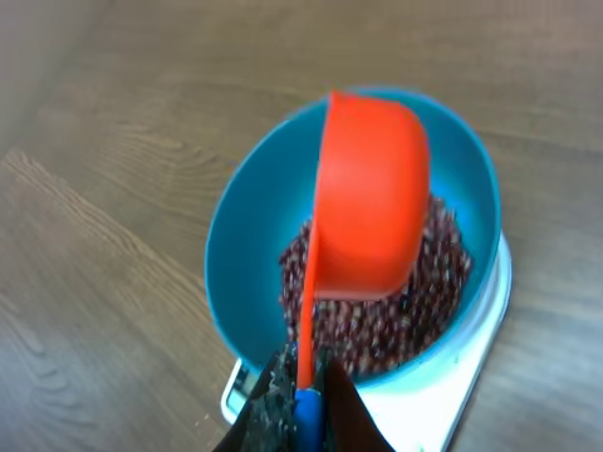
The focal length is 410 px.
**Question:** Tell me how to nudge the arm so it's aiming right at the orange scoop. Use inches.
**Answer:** Right 0.5in, up 1.7in.

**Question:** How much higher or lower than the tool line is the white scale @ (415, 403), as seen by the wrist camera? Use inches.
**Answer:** Down 4.7in.

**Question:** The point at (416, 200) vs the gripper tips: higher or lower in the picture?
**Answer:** Higher.

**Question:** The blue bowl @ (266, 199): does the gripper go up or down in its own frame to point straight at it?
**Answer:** Down.

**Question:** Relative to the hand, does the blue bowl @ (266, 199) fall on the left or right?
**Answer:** Left.

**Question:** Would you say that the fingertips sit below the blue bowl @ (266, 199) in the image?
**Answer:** Yes.

